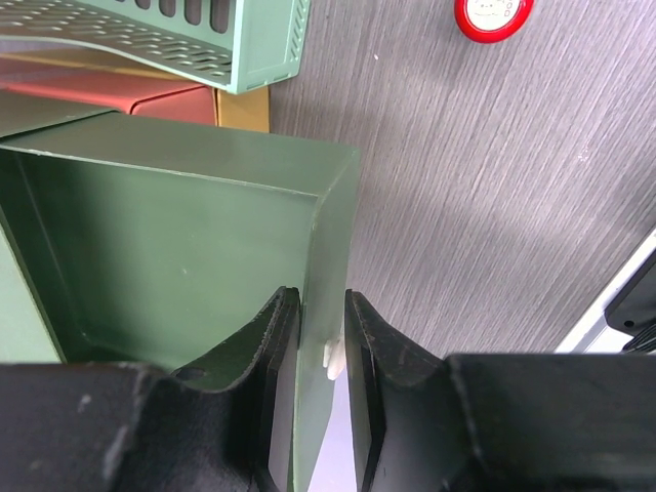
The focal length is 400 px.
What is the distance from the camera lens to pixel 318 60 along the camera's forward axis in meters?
0.30

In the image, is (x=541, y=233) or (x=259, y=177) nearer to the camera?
(x=259, y=177)

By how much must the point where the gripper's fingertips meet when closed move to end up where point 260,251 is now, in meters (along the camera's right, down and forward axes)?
(-0.036, -0.016, 0.083)

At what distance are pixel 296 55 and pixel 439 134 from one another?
0.389ft

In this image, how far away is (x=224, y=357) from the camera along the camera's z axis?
0.268 feet

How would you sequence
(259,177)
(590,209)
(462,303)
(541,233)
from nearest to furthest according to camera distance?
1. (259,177)
2. (590,209)
3. (541,233)
4. (462,303)

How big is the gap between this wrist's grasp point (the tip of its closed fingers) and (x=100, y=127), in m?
0.12

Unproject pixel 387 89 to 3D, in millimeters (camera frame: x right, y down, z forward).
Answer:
(43, -114, 289)

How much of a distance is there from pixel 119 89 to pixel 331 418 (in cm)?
37.2

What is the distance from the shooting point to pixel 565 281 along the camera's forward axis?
0.31 m

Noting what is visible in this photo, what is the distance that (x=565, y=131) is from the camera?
26.2 centimetres

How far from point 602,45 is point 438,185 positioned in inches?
5.07

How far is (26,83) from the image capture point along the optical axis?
23.0cm

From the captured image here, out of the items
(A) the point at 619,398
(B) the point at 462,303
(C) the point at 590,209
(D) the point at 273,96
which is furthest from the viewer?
(B) the point at 462,303

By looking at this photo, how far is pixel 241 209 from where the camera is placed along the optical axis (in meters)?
0.22

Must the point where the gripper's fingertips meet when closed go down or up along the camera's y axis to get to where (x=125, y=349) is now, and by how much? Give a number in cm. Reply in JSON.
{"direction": "down", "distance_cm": 6.0}

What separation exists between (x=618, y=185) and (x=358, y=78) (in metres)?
0.19

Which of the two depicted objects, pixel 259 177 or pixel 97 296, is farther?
pixel 97 296

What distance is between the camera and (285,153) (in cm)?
16.6

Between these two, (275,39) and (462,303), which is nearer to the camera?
(275,39)

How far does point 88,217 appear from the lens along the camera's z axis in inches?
9.61

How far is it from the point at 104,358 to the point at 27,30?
0.745ft

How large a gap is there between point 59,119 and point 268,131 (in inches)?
6.97

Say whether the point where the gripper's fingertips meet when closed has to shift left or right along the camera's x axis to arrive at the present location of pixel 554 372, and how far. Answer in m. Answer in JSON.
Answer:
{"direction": "right", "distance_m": 0.022}

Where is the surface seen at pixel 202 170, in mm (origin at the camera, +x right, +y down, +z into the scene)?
(-44, -27, 141)

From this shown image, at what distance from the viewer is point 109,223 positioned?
245mm

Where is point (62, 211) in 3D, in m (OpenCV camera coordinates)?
(-0.160, -0.022, 0.238)
